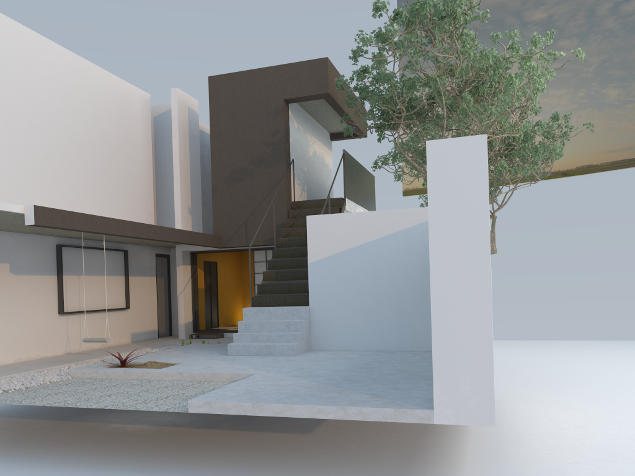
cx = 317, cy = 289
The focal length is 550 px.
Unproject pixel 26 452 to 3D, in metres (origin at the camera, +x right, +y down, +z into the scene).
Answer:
(-3.36, 1.88, 6.32)

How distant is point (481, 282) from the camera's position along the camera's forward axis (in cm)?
443

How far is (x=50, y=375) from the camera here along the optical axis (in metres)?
7.56

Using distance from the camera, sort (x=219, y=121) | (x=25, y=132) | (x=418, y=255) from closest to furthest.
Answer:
(x=418, y=255) → (x=25, y=132) → (x=219, y=121)

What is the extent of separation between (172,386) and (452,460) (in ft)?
11.2

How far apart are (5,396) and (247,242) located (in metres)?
6.22

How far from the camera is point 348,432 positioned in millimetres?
6743

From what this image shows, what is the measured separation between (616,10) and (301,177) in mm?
14079

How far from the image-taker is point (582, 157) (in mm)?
19487

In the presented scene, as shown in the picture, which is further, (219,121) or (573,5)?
(573,5)

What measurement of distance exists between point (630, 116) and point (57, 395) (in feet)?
64.0

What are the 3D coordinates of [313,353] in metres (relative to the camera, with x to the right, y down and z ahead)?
(-0.06, 1.01, 8.67)

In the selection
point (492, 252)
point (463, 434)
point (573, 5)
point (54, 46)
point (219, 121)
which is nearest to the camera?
point (463, 434)

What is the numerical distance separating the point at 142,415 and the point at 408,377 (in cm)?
413

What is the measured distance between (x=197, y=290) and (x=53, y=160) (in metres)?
4.39

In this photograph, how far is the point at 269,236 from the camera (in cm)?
1163

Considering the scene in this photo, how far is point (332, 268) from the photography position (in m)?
9.00

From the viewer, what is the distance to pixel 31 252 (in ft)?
31.2

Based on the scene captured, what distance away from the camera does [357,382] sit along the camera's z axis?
6.00 metres

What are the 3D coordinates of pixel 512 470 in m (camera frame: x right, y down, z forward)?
(1.87, 1.73, 5.24)

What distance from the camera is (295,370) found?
22.8ft

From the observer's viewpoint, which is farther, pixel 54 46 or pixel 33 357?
pixel 54 46

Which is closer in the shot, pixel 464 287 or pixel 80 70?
pixel 464 287
